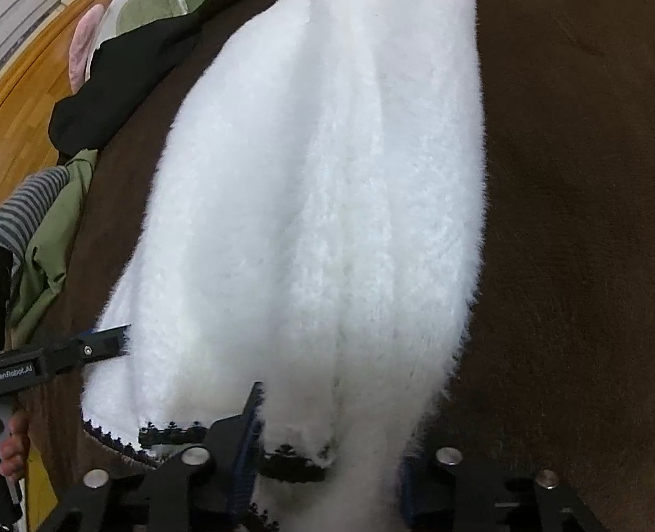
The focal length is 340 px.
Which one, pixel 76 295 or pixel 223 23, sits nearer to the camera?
pixel 76 295

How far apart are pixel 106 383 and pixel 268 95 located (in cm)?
19.0

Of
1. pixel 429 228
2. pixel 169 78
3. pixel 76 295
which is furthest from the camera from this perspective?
pixel 169 78

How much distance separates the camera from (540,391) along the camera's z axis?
0.095 metres

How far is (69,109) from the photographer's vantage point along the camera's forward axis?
62.3 cm

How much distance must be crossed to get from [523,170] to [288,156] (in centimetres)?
10.7

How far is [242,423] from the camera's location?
0.283 feet

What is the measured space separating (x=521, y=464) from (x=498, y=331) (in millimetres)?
50

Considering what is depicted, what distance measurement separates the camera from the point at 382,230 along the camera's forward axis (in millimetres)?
119

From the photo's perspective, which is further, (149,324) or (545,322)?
(149,324)

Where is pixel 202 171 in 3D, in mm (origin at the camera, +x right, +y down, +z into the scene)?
(-64, -50, 161)

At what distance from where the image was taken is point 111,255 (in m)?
0.318

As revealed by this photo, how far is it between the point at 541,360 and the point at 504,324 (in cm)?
2.0

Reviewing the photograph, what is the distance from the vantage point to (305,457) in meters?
0.091

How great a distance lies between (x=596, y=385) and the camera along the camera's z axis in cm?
8.4

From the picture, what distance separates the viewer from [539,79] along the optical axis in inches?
5.64

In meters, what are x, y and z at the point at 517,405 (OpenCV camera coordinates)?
(0.068, 0.047, 0.097)

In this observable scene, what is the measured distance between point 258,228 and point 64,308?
1.329 feet

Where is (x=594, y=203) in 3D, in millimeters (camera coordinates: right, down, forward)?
(113, -30, 108)

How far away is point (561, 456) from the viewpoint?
8.1cm

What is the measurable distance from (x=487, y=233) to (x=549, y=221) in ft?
0.094

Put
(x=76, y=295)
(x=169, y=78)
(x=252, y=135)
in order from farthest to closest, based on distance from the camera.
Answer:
(x=169, y=78) > (x=76, y=295) > (x=252, y=135)

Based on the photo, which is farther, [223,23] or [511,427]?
[223,23]
